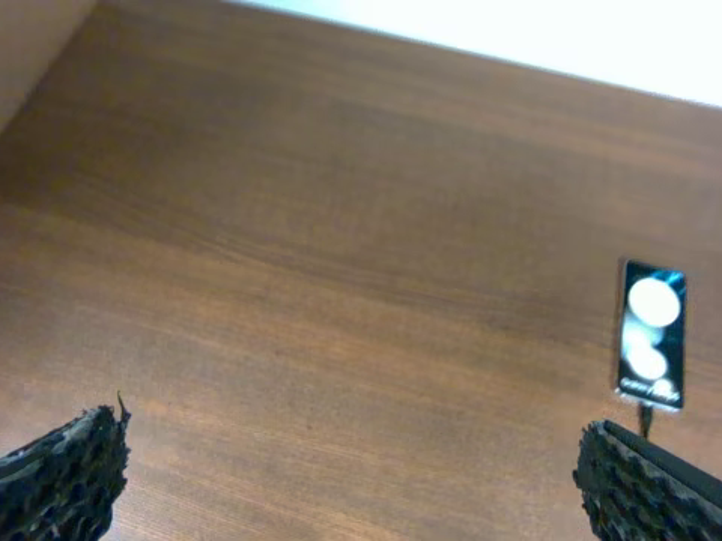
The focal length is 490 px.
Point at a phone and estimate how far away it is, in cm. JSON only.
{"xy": [650, 373], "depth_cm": 52.2}
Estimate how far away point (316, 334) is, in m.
0.528
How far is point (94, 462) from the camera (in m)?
0.084
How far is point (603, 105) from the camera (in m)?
0.680
